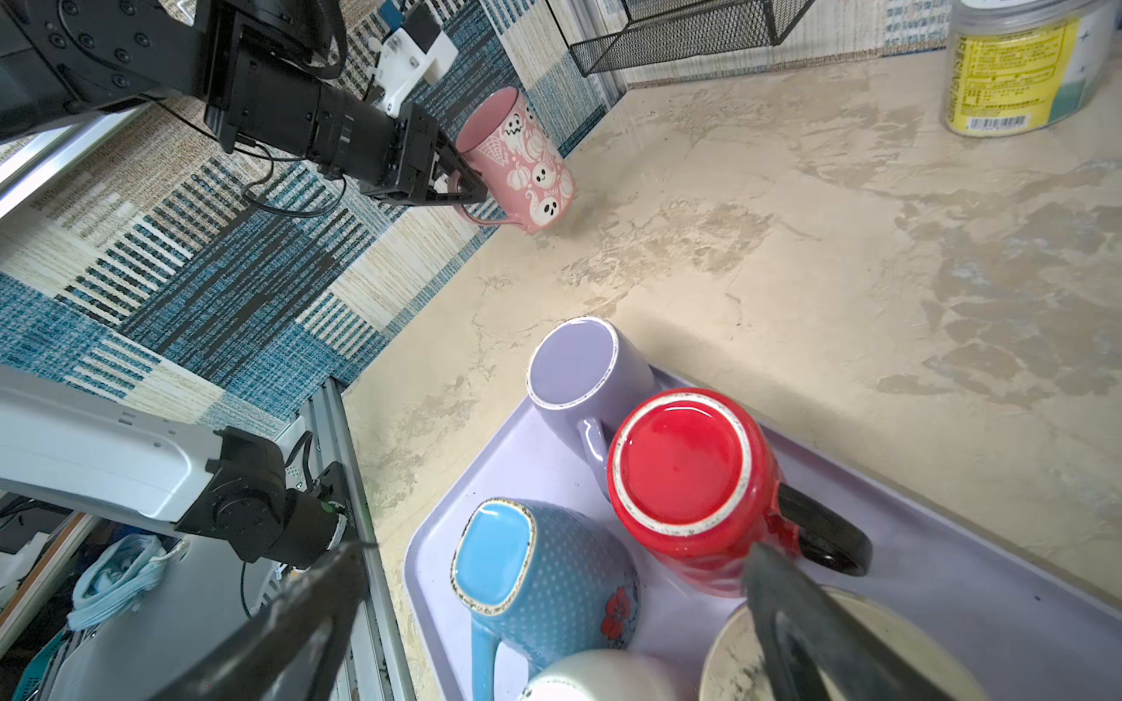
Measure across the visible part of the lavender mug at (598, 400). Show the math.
Real size ≈ 7.8 cm
Edge pixels: (556, 434), (646, 363)
Apparent size = sqrt((646 - 556)^2 + (434 - 363)^2) = 115 px
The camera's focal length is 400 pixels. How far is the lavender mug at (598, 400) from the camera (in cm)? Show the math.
Distance = focal length * real size / apparent size = 400 * 7.8 / 115 = 27.1 cm
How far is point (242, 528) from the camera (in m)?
0.34
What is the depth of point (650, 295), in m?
0.40
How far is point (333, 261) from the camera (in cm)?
63.0
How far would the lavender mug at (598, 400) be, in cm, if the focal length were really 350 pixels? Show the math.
Distance = focal length * real size / apparent size = 350 * 7.8 / 115 = 23.7 cm
